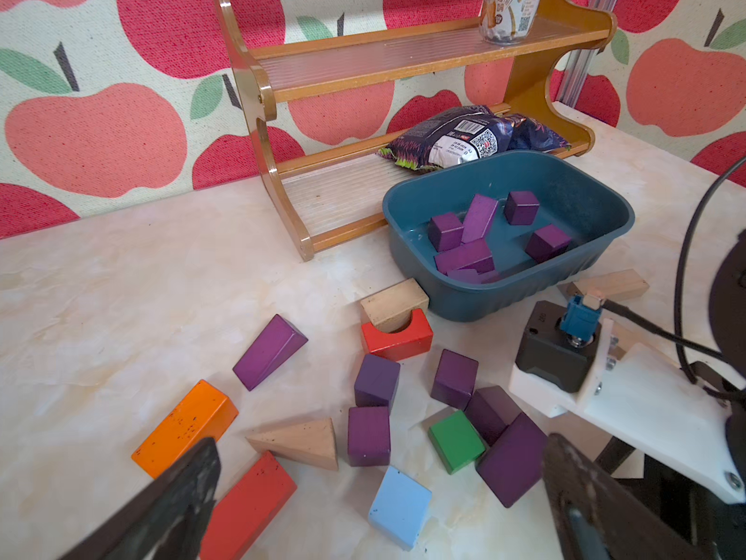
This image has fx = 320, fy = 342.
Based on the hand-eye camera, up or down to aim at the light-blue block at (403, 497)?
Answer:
Down.
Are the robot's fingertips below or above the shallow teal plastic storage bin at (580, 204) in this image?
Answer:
Below.
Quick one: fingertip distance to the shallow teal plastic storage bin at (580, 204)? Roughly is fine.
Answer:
38 cm.
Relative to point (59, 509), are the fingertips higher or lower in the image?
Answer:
Higher.
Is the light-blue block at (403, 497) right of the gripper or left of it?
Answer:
Right.
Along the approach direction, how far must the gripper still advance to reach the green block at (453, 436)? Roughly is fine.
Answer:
9 cm.
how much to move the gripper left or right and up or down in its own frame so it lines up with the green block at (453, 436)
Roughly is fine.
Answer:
Right 6 cm, down 12 cm.
